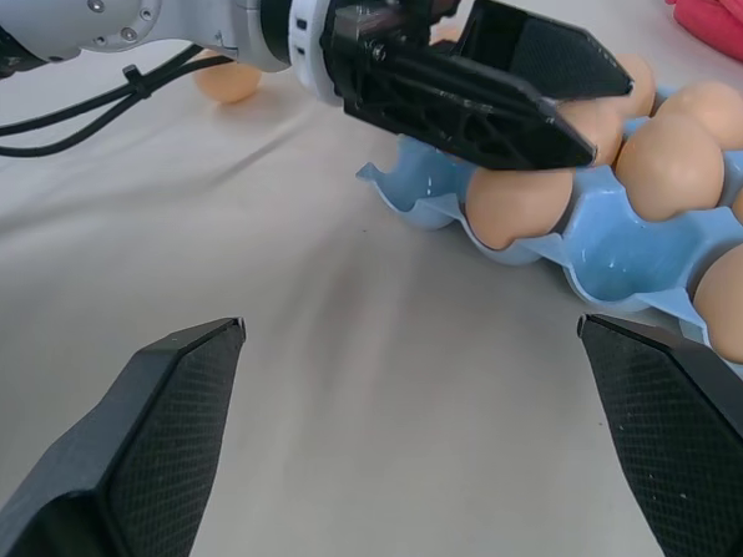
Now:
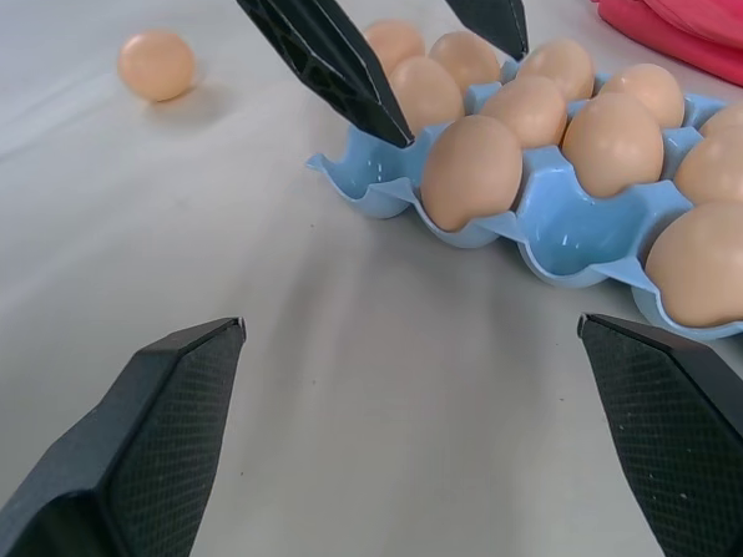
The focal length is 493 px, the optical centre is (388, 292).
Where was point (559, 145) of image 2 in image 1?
[612, 165]
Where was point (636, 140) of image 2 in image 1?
[694, 164]
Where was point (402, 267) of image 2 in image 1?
[446, 280]
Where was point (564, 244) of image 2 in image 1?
[611, 267]
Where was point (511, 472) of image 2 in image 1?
[539, 495]
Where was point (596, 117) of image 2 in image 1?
[652, 139]
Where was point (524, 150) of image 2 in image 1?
[575, 170]
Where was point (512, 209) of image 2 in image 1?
[558, 231]
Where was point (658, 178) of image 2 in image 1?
[716, 204]
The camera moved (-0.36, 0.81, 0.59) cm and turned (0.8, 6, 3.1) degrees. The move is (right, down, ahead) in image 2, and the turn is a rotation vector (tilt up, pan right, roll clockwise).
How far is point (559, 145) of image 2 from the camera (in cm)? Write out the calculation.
In image 1: (612, 165)
Lens distortion: small
With the camera's turn undone = (612, 165) rotated by (-0.8, -6, -3.1) degrees = (545, 167)
Shift in y = 167 - 145 = 22 px
Pixels from centre = 167 - 292 = -125 px
Depth = (focal length * move down - pixels from centre * move ahead) / shift = (493 * 0.81 - (-125) * 0.59) / 22 = (399.33 - (-73.75)) / 22 = 473.08 / 22 = 21.5 cm
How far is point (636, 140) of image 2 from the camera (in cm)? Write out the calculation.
In image 1: (694, 164)
Lens distortion: small
With the camera's turn undone = (694, 164) rotated by (-0.8, -6, -3.1) degrees = (619, 164)
Shift in y = 164 - 140 = 24 px
Pixels from centre = 164 - 292 = -128 px
Depth = (focal length * move down - pixels from centre * move ahead) / shift = (493 * 0.81 - (-128) * 0.59) / 24 = (399.33 - (-75.52)) / 24 = 474.85 / 24 = 19.8 cm
